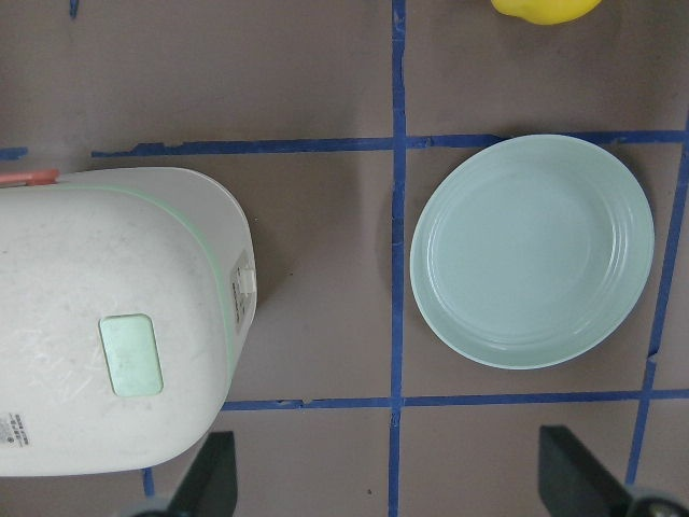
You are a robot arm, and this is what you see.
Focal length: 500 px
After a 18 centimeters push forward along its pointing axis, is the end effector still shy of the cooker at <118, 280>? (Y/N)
N
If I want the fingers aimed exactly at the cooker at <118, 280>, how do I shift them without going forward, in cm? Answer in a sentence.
Adjust 12.3 centimeters left and 4.0 centimeters up.
